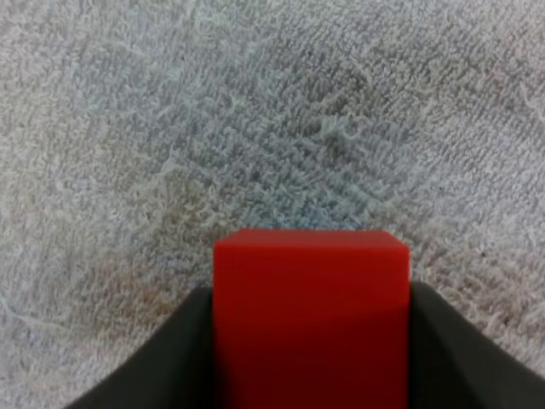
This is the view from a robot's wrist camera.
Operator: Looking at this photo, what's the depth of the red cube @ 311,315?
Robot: about 4.4 inches
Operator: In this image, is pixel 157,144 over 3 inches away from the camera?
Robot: yes
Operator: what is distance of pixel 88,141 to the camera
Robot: about 7.6 inches
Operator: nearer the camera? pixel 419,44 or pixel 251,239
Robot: pixel 251,239
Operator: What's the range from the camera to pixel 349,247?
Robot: about 4.4 inches
